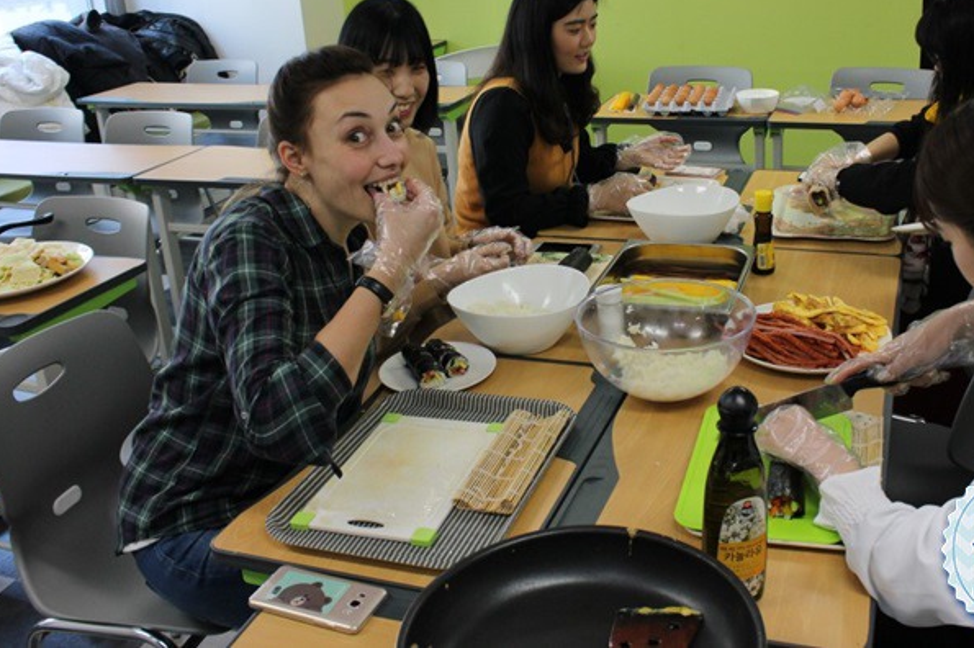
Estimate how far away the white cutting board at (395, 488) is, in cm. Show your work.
Opposite edges: (290, 524), (500, 426)
Actual span ≈ 33.9 cm
Apparent span = sqrt((500 - 290)^2 + (524 - 426)^2) = 232 px
Focal length ≈ 920 px
Distance = focal length * actual span / apparent span = 920 * 33.9 / 232 = 134.4 cm
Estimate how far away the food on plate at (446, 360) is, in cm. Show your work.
Opposite edges: (431, 338), (462, 375)
Actual span ≈ 9.0 cm
Apparent span = sqrt((462 - 431)^2 + (375 - 338)^2) = 48 px
Distance = focal length * actual span / apparent span = 920 * 9.0 / 48 = 172.5 cm
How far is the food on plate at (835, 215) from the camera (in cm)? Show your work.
Opposite edges: (774, 212), (896, 217)
Actual span ≈ 32.0 cm
Apparent span = sqrt((896 - 774)^2 + (217 - 212)^2) = 122 px
Distance = focal length * actual span / apparent span = 920 * 32.0 / 122 = 241.3 cm
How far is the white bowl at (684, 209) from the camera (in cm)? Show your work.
Opposite edges: (626, 207), (740, 207)
Actual span ≈ 29.5 cm
Apparent span = 740 - 626 = 114 px
Distance = focal length * actual span / apparent span = 920 * 29.5 / 114 = 238.1 cm
